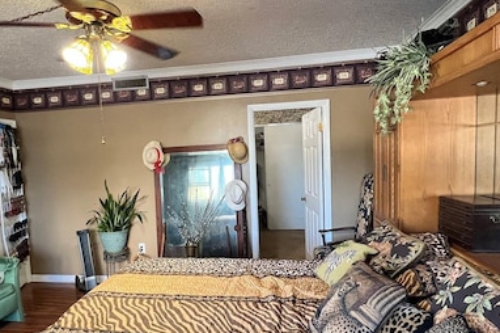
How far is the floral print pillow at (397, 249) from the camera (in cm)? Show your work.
Opposite edges: (378, 272), (414, 236)
Real span ≈ 27.9 cm
Span in pixels = √((414 - 378)² + (272 - 236)²) = 51 px
Focal length ≈ 340 px
Distance = focal length · real span / span in pixels = 340 · 27.9 / 51 = 186.0 cm
